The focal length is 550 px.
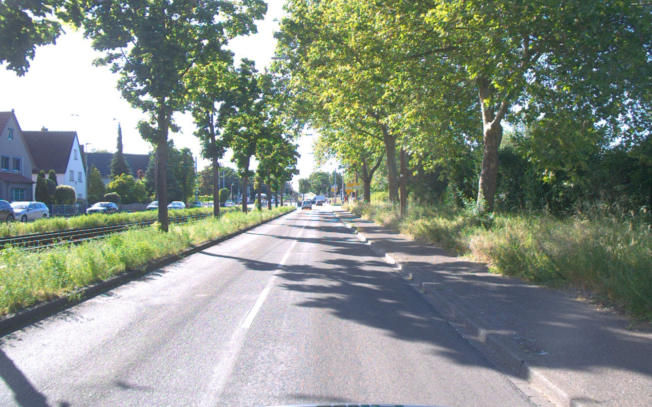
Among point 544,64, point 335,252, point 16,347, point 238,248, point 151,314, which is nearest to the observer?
point 16,347

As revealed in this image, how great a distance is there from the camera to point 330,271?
11579 millimetres

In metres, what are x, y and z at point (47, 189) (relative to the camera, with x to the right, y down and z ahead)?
(-26.38, -0.92, 51.00)

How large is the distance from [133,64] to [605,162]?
16386 mm

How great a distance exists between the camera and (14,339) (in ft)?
19.8

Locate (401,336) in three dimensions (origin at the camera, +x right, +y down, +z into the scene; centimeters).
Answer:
(81, 149, 626)

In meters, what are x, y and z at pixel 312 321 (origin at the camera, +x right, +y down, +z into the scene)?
(-0.24, 1.46, 6.91)

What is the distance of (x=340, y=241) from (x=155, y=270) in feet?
31.2

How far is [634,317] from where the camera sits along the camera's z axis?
6.40 metres

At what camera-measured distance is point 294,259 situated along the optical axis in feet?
46.2

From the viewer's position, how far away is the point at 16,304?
699 centimetres

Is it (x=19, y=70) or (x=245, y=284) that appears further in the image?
(x=245, y=284)

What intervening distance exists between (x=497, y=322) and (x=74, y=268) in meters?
7.16

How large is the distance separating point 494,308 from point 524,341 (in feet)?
5.76

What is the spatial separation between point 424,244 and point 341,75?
6113 mm

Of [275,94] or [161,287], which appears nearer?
[161,287]

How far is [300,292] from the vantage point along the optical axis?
9217mm

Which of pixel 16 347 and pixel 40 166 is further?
pixel 40 166

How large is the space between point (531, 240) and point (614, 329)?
4.29m

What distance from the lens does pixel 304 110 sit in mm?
34693

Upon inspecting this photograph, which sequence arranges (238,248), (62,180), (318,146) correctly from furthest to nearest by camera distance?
(62,180), (318,146), (238,248)

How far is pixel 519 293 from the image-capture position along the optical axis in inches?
327

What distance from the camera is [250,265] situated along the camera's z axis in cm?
1277
